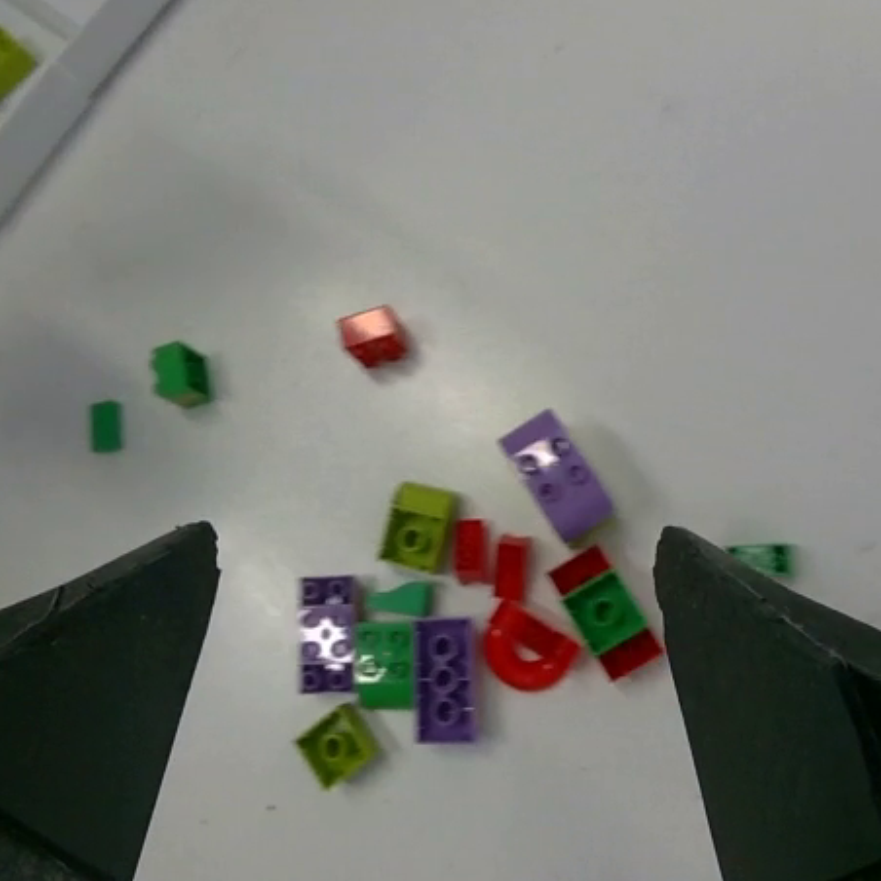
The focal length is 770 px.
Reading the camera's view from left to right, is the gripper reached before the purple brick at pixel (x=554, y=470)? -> yes
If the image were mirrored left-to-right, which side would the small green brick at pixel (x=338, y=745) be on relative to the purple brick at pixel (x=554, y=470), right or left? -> right
